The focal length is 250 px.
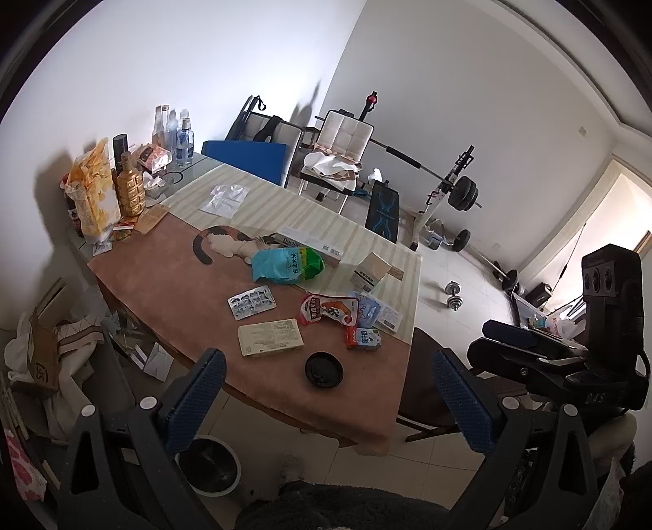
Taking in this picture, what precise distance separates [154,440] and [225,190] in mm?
903

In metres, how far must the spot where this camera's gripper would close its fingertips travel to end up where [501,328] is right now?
0.18

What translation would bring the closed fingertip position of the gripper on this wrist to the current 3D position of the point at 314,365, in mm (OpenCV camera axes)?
(-33, 163, 400)

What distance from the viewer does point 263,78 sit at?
109.3 cm

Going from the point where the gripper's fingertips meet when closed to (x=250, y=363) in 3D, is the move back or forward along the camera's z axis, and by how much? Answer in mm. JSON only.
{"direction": "forward", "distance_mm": 364}

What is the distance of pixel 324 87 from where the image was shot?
6.271ft

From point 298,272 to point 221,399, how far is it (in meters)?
0.80

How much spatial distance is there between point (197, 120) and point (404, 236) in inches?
81.48

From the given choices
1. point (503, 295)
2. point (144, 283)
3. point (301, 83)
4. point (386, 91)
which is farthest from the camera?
point (503, 295)

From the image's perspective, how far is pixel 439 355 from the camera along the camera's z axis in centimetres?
10.4

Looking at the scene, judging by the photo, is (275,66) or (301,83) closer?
(275,66)

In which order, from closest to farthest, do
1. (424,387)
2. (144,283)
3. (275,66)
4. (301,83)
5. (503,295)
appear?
(144,283) → (424,387) → (275,66) → (301,83) → (503,295)

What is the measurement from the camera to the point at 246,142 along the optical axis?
111.6 centimetres

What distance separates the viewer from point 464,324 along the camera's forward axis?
6.073 feet

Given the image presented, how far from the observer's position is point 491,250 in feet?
8.31

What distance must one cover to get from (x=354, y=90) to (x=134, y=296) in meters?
2.48

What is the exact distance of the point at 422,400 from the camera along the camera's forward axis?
869 millimetres

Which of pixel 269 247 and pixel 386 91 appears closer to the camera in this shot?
pixel 269 247

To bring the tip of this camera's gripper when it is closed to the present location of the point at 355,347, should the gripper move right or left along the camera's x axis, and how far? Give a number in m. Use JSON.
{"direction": "right", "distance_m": 0.064}

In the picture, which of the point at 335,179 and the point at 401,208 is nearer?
the point at 335,179

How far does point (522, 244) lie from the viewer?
2.30 meters

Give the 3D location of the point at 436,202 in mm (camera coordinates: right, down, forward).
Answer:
(1016, -700, 2146)

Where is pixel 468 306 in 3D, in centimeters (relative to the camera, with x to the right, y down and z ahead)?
(127.5, 27.2, 201.8)

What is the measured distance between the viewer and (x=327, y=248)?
2.424 ft

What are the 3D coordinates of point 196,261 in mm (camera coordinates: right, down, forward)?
(-355, -39, 599)

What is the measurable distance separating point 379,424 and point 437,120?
2465 mm

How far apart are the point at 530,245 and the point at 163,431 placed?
333.8cm
